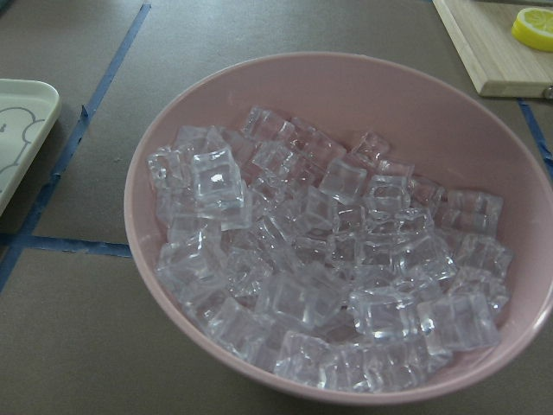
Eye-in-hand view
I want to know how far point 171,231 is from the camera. 192 millimetres.
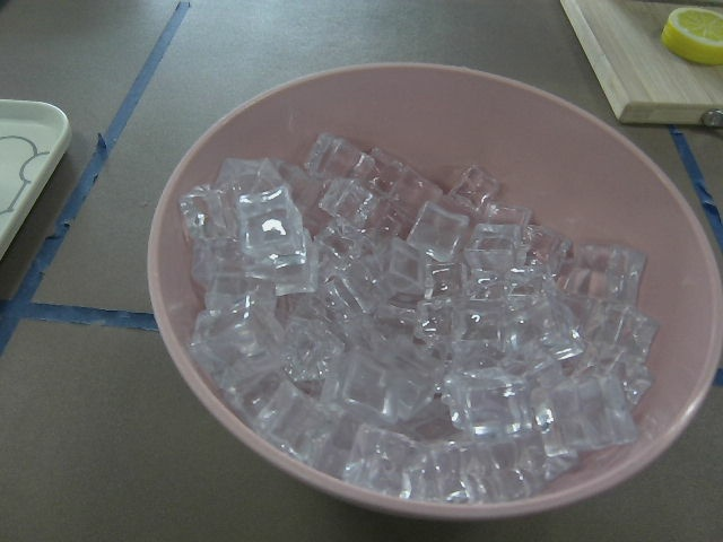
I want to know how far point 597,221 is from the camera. 247 millimetres.
